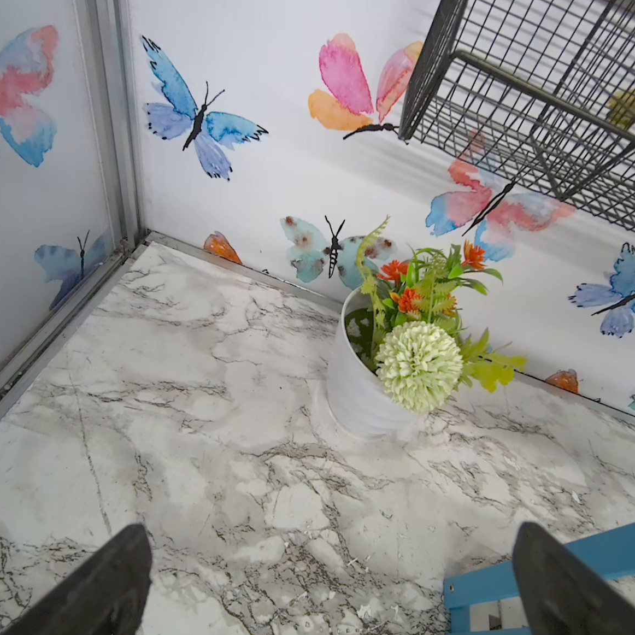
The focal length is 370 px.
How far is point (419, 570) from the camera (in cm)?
33.9
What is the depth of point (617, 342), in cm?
50.0
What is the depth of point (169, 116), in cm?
41.4
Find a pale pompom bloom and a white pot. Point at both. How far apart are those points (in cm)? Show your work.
Pale pompom bloom: pixel (420, 358), depth ≈ 27.0 cm
White pot: pixel (369, 415), depth ≈ 34.9 cm
Difference in the image plane ≈ 6.3 cm
Depth difference = 34.9 − 27.0 = 7.9 cm
Total distance = √(difference in the image plane² + depth difference²) = √(6.3² + 7.9²) = 10.1 cm
